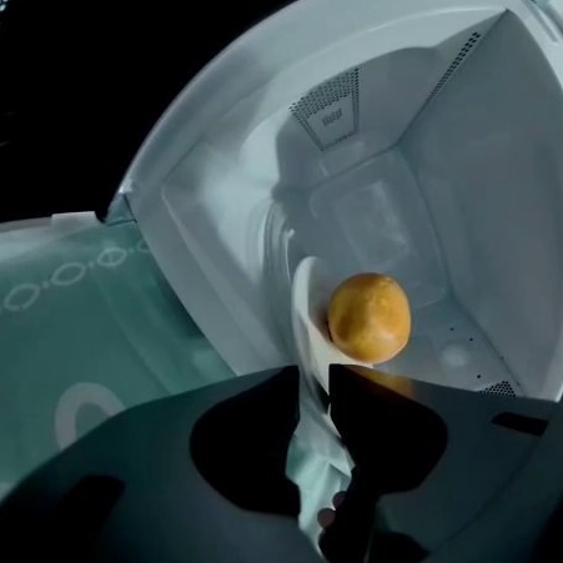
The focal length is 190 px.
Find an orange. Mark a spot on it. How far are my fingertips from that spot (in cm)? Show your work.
Where the fingertips would meet: pixel (323, 361), depth ≈ 11.0 cm
Orange: pixel (370, 308), depth ≈ 11.9 cm
Ahead = object depth − fingertip depth = 11.9 − 11.0 = 0.9 cm
Right of the fingertips ≈ 3.1 cm
Down from the fingertips ≈ -3.1 cm
Distance = √(ahead² + right² + down²) = √(0.9² + 3.1² + (-3.1)²) = 4.5 cm
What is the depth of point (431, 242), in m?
0.300
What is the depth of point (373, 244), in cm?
33.0
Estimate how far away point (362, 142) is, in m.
0.225
